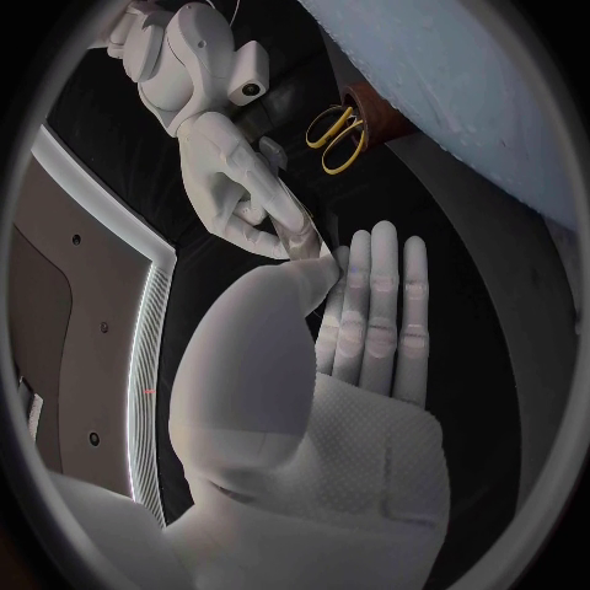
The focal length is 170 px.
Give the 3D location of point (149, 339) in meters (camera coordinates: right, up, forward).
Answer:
(-1.100, -0.264, 0.929)

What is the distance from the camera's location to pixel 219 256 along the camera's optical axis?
967 millimetres

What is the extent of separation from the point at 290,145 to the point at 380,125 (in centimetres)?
101.3

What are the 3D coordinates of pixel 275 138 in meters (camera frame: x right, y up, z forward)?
(-0.138, 0.825, 0.897)

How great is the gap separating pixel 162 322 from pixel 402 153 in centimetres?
157.2

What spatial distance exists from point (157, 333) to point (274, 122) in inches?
57.53

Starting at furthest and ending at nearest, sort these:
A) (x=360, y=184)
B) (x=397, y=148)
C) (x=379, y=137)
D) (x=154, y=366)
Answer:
(x=154, y=366) > (x=360, y=184) > (x=397, y=148) > (x=379, y=137)

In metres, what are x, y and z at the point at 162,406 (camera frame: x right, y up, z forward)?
(-0.940, -0.622, 0.837)

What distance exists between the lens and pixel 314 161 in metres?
0.824

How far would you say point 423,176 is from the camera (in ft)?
0.716

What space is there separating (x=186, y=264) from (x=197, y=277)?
0.856ft

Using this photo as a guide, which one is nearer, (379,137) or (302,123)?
(379,137)

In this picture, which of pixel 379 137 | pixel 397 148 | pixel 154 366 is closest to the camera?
pixel 379 137

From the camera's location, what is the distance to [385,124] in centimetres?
16.0

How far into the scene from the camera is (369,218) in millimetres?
613

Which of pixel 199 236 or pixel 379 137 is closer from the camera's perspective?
pixel 379 137

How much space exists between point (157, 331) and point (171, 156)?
40.07 inches

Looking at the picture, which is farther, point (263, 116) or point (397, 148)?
point (263, 116)

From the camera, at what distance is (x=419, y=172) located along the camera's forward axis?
0.224 metres

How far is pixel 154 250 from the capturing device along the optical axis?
1.078m

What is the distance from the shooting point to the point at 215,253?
0.995 meters

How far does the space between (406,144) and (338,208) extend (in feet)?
1.522

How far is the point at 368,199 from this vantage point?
637mm
